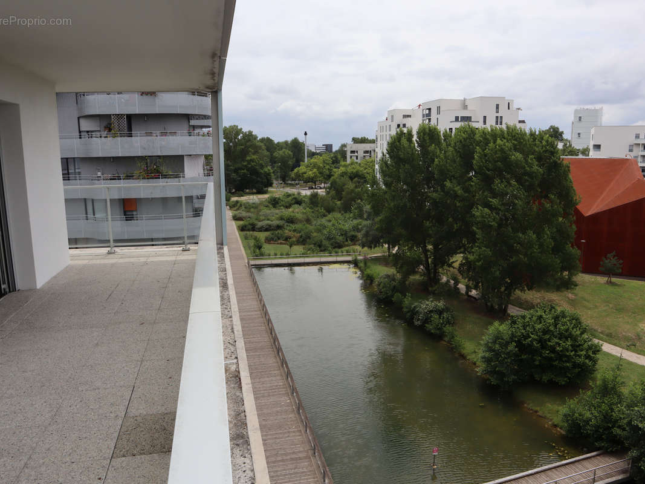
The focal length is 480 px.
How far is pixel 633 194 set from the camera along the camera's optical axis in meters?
20.4

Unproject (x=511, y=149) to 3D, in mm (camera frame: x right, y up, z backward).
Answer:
(6023, 2943, -15303)

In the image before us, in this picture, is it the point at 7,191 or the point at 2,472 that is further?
the point at 7,191

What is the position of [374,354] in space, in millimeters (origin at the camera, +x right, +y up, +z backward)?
(1554, -3361, -14356)

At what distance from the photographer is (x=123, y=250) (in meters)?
6.56

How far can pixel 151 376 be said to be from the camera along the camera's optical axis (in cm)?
277

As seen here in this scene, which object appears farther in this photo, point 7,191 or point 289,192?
point 289,192

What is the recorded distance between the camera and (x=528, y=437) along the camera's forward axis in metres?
10.5

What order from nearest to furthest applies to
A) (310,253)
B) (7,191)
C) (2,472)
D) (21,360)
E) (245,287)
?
(2,472)
(21,360)
(7,191)
(245,287)
(310,253)

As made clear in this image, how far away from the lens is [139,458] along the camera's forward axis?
201 cm

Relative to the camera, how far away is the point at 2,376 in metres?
2.76

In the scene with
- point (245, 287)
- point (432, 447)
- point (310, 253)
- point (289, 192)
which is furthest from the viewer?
point (289, 192)

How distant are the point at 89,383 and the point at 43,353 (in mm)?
631

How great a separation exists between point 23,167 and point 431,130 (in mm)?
17362

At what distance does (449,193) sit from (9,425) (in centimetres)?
1707

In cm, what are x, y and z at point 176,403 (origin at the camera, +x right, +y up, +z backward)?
(-75, -83, -250)

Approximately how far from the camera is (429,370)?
13523 millimetres

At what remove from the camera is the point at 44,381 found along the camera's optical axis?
8.84 feet

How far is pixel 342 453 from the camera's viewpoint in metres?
9.93

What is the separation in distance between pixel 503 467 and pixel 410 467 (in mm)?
1854

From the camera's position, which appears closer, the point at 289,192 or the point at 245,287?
the point at 245,287

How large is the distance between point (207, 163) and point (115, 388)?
2637cm

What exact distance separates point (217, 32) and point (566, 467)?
9.76 meters
